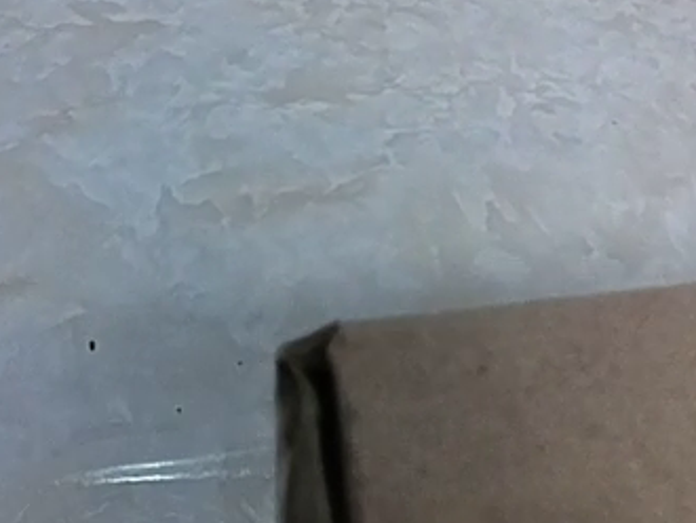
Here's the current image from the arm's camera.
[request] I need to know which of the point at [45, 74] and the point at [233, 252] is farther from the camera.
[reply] The point at [45, 74].
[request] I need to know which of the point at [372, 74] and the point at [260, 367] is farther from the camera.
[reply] The point at [372, 74].
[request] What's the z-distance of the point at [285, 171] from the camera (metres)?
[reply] Roughly 0.253 m.
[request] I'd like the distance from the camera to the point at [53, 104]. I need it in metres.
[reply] Roughly 0.262 m.
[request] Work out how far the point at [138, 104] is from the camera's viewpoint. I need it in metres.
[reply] Roughly 0.266 m.
